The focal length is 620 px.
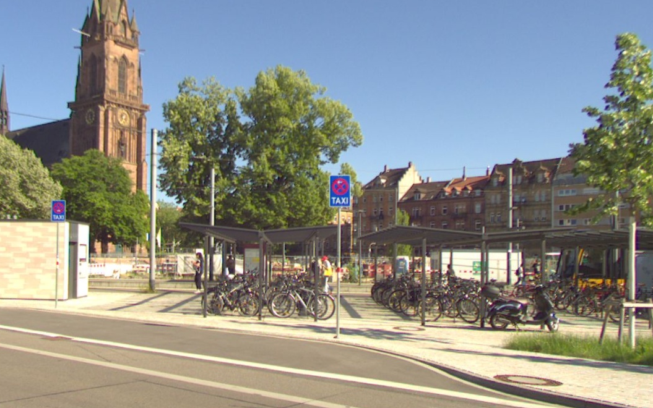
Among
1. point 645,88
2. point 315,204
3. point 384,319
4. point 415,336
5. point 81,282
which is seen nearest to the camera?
point 645,88

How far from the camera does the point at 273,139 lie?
63.4 metres

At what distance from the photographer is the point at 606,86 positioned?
42.3 ft

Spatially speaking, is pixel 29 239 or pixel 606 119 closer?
pixel 606 119

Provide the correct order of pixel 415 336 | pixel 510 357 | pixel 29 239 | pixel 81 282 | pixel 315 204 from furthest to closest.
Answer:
pixel 315 204 > pixel 81 282 > pixel 29 239 > pixel 415 336 > pixel 510 357

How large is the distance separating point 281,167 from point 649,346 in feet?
162

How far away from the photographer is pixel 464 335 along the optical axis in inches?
592

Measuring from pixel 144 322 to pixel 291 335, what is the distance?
419cm

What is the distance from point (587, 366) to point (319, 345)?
4.26 meters

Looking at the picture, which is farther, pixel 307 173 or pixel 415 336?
pixel 307 173

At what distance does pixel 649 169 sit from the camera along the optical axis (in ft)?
40.4

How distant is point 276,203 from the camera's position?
5954 cm

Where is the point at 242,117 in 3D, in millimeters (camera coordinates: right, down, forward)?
(-8976, -8988, 65601)

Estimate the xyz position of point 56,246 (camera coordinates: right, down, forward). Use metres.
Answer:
(-9.56, 1.46, 20.71)

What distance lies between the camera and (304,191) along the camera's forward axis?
5845 centimetres

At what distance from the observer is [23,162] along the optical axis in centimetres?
6886

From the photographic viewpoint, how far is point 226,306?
17.1 metres

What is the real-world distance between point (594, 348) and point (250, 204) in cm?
4895

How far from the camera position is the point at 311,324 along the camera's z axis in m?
16.3

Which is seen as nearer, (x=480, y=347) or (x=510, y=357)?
(x=510, y=357)

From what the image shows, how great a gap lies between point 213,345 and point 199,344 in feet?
1.06

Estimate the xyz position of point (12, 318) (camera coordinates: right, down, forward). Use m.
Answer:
(-8.30, 2.92, 15.13)

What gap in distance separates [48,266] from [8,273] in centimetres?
150
